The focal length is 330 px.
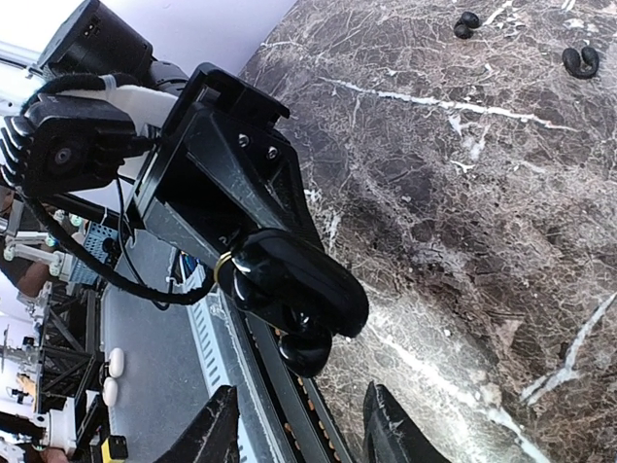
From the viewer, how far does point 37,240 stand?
0.949m

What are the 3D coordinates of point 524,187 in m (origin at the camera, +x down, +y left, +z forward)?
(-0.026, -0.127, 0.167)

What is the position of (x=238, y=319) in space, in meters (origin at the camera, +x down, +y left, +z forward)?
(0.085, 0.067, 0.309)

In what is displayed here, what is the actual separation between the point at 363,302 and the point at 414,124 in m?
0.183

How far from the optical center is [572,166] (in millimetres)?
147

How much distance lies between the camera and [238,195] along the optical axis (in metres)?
0.134

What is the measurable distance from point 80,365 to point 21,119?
3.609m

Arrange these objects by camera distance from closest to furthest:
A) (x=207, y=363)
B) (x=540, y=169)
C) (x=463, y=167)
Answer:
(x=540, y=169), (x=463, y=167), (x=207, y=363)

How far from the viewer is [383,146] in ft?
0.840

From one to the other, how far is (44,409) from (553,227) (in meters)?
3.536

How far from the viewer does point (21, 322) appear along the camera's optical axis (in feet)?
8.012

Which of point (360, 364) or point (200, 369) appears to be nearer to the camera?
point (360, 364)

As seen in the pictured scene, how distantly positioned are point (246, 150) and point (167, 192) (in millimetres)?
45

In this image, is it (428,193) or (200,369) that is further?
(200,369)

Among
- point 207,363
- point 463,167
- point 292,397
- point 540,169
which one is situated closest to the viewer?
point 540,169

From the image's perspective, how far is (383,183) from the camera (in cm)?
24.4

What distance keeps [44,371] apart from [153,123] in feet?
11.028

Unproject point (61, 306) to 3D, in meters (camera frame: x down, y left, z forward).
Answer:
(0.873, 2.848, 3.049)

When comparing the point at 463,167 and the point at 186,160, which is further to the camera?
the point at 463,167

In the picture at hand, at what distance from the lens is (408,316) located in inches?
7.69

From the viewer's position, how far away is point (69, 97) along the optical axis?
9.8cm

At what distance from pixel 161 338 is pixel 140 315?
11.1cm

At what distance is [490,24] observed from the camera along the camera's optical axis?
212 mm
